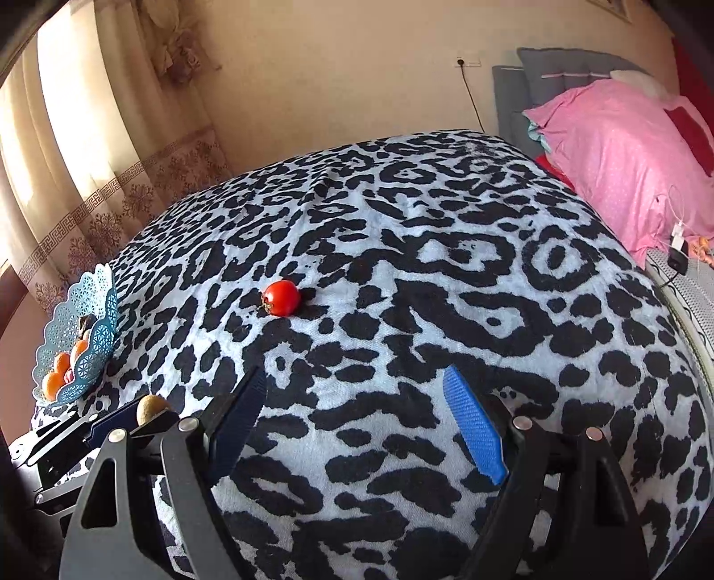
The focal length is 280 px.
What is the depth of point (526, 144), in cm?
111.1
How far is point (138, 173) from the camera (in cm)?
77.3
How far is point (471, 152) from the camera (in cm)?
31.9
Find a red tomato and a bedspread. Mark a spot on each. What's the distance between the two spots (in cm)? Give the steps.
Red tomato: pixel (281, 296), depth ≈ 19.1 cm
Bedspread: pixel (429, 252), depth ≈ 20.5 cm
Offset across the image ≈ 11.5 cm
Depth offset = 20.5 - 19.1 = 1.4 cm
Total distance = √(offset across the image² + depth offset²) = √(11.5² + 1.4²) = 11.6 cm
